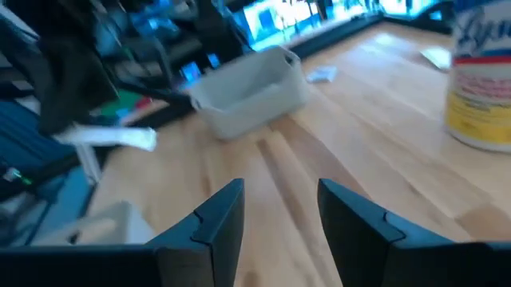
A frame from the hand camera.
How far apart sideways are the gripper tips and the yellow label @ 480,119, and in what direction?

Right by 209 millimetres.

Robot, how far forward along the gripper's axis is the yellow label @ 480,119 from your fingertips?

About 153 millimetres.

